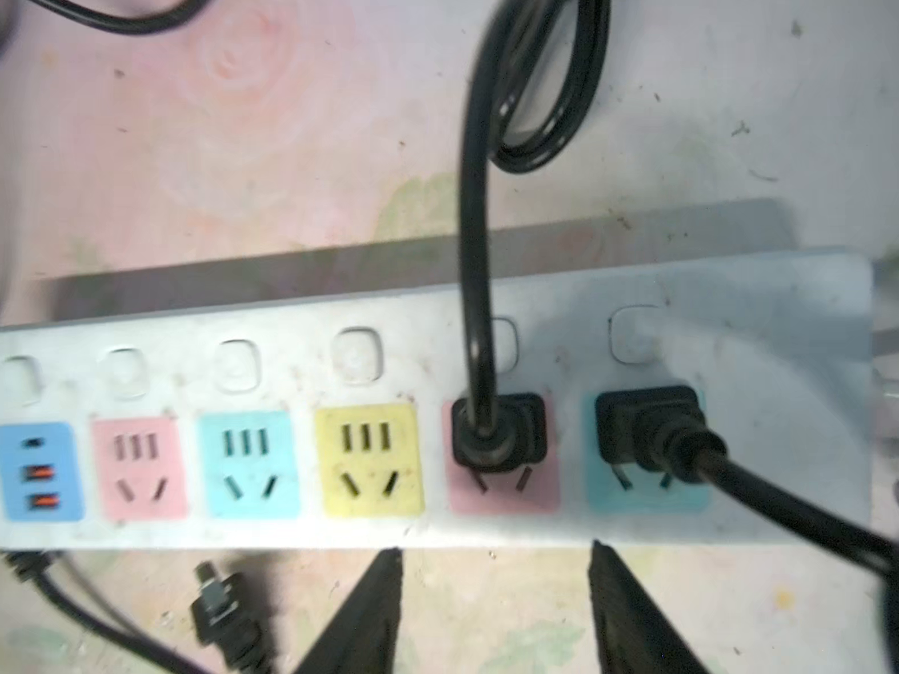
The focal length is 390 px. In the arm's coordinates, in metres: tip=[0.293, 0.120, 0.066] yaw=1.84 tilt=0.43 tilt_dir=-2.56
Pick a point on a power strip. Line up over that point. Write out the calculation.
Power strip: at (252, 425)
Spot straight below the gripper: (494, 523)
Offset right in the picture ≈ -0.079 m
Offset up in the picture ≈ 0.024 m
Picture right, in the arm's axes = (cos(yaw), sin(yaw)) = (cos(1.84), sin(1.84)) = (-0.266, 0.964)
Picture up, in the arm's axes = (-sin(yaw), cos(yaw)) = (-0.964, -0.266)
Move = offset right × picture right + offset up × picture up = -0.079 × (-0.266, 0.964) + 0.024 × (-0.964, -0.266) = (-0.002, -0.083) m
Target = tip + move = (0.293, 0.120) + (-0.002, -0.083) = (0.291, 0.037) m
Length of the move = √((-0.002)² + (-0.083)²) = 0.083 m
Lined up before the move (within 0.02 m)? 0.083 ≥ 0.02, so no
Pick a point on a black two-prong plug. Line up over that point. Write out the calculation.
Black two-prong plug: at (515, 446)
Spot straight below the gripper: (494, 523)
Offset right in the picture ≈ 0.007 m
Offset up in the picture ≈ 0.024 m
Picture right, in the arm's axes = (cos(yaw), sin(yaw)) = (cos(1.84), sin(1.84)) = (-0.266, 0.964)
Picture up, in the arm's axes = (-sin(yaw), cos(yaw)) = (-0.964, -0.266)
Move = offset right × picture right + offset up × picture up = 0.007 × (-0.266, 0.964) + 0.024 × (-0.964, -0.266) = (-0.025, 0.000) m
Target = tip + move = (0.293, 0.120) + (-0.025, 0.000) = (0.268, 0.120) m
Length of the move = √((-0.025)² + 0.000²) = 0.025 m
Lined up before the move (within 0.02 m)? 0.025 ≥ 0.02, so no
